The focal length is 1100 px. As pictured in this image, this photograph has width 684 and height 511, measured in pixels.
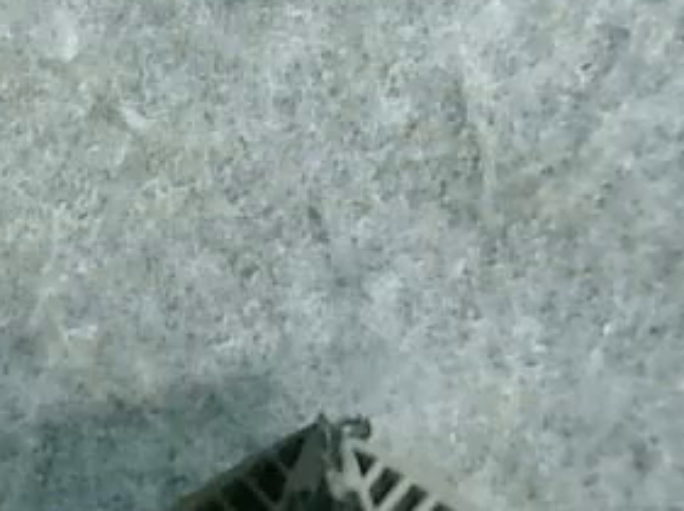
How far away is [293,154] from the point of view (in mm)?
140

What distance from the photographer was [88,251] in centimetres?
14.1

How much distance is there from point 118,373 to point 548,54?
0.067 m

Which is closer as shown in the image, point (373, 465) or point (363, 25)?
point (373, 465)

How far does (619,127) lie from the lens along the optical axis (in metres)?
0.135

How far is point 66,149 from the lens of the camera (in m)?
0.144

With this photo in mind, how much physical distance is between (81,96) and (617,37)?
0.226 ft

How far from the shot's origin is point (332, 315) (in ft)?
0.445

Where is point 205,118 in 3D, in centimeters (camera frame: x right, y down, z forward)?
(-1.8, -1.8, 14.2)

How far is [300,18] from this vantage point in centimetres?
14.3

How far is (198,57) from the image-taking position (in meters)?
0.144

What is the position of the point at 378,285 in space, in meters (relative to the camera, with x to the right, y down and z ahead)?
(0.005, 0.004, 0.136)

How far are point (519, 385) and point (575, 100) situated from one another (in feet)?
0.118

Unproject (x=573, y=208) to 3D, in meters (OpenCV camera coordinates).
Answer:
(0.028, -0.006, 0.134)

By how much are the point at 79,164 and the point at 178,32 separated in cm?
2.1

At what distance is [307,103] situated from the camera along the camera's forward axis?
0.141 meters

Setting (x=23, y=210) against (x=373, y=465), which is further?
(x=23, y=210)

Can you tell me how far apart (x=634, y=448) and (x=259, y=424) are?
4.5 centimetres

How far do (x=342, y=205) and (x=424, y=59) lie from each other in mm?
21

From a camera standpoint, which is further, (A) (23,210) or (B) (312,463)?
(A) (23,210)

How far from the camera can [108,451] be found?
0.448 feet
